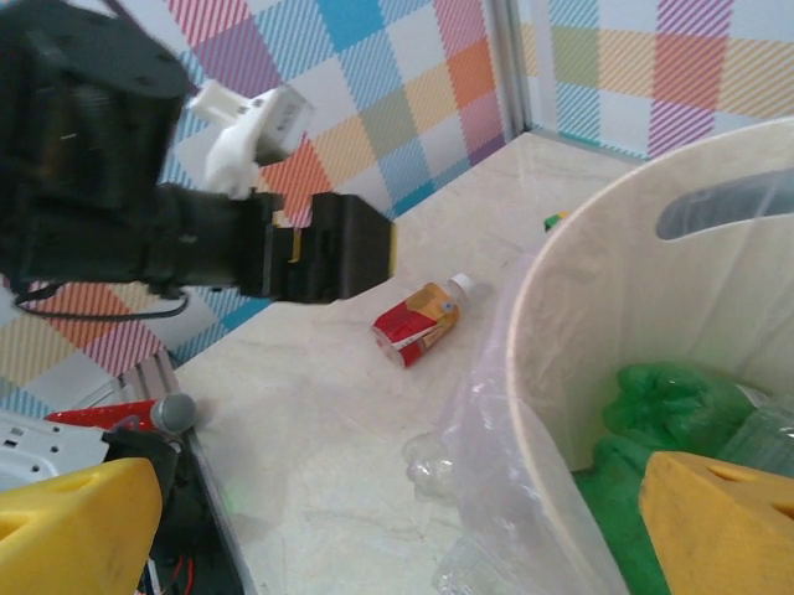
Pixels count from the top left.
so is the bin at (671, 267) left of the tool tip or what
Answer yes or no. No.
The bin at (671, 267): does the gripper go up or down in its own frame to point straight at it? Down.
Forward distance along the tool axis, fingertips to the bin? Around 7.2 inches.
